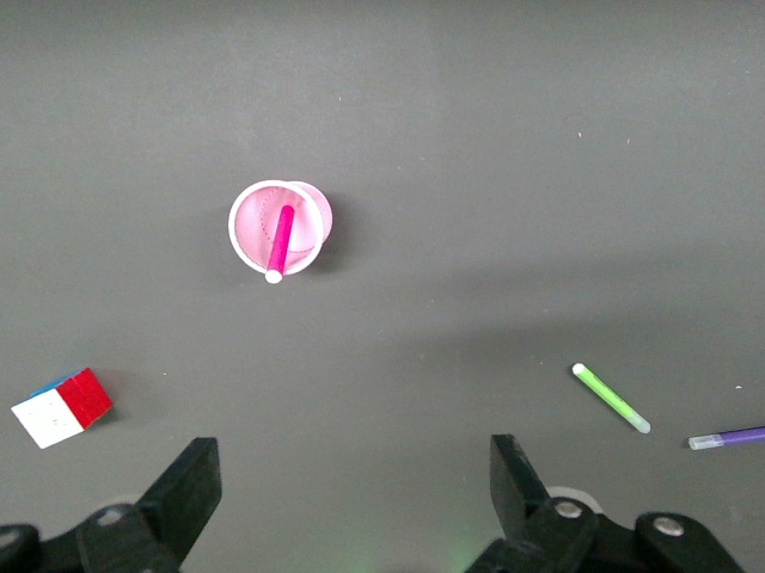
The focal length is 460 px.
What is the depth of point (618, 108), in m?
0.500
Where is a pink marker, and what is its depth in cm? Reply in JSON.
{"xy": [275, 271], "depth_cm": 42.9}
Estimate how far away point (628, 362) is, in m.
0.574
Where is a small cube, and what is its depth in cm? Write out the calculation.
Pixel: (62, 408)
Edge pixels: (48, 385), (78, 432)
Size in the image = sqrt((78 - 48)^2 + (432 - 385)^2) = 56 px
Physical size ≈ 6.5 cm
Distance = focal length * physical size / size in the image = 460 * 6.5 / 56 = 53.4 cm
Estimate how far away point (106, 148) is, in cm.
51.2
